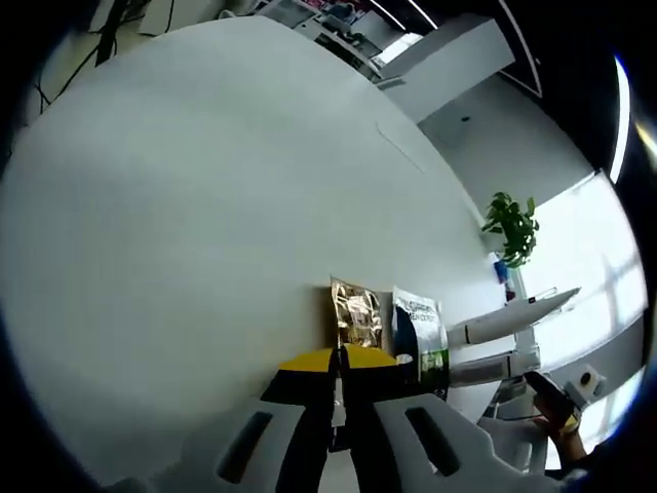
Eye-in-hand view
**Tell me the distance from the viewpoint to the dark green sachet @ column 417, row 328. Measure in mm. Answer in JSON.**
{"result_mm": 190}

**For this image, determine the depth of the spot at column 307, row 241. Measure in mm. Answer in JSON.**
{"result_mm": 153}

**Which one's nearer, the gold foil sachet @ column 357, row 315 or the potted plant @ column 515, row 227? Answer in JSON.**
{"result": "gold foil sachet"}

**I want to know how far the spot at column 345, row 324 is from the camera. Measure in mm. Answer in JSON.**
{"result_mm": 128}

